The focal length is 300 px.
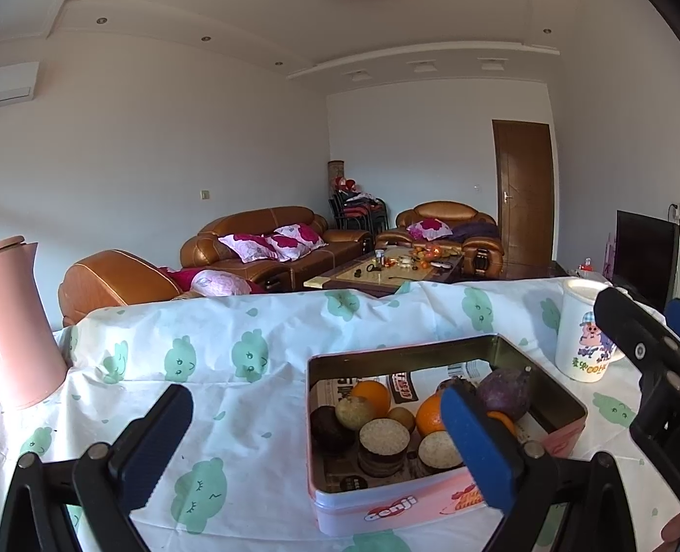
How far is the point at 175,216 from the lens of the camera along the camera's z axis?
7.891ft

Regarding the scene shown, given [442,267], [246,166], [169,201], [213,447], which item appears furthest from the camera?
[246,166]

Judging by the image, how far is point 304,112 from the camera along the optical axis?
398.1cm

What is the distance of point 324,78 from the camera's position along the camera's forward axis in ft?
12.15

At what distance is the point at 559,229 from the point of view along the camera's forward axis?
341.7 centimetres

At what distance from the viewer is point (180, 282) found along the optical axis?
1.33 metres

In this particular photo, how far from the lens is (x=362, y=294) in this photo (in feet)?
1.24

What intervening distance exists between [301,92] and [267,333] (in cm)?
456.9

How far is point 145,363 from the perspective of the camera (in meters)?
0.30

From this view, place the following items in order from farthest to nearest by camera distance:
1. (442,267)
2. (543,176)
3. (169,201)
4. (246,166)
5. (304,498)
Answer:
(543,176), (246,166), (169,201), (442,267), (304,498)

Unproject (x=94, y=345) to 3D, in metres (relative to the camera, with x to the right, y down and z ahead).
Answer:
(-0.337, 0.089, 0.301)

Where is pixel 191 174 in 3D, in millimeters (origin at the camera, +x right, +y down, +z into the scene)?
(-1400, -1004, 2507)

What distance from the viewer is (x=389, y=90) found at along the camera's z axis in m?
3.99

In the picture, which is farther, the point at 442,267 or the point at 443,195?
the point at 443,195

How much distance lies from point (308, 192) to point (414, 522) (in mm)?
4249

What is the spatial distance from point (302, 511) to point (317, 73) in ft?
14.82

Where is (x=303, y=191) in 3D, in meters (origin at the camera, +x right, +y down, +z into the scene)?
(-0.494, -1.190, 4.062)

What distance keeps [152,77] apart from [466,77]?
4.02 meters

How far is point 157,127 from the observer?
209.7cm

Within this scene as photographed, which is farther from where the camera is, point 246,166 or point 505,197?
point 505,197

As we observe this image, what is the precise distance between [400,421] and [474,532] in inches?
4.10

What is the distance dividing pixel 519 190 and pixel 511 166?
0.36 metres

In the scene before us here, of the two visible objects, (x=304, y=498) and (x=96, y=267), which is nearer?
(x=304, y=498)
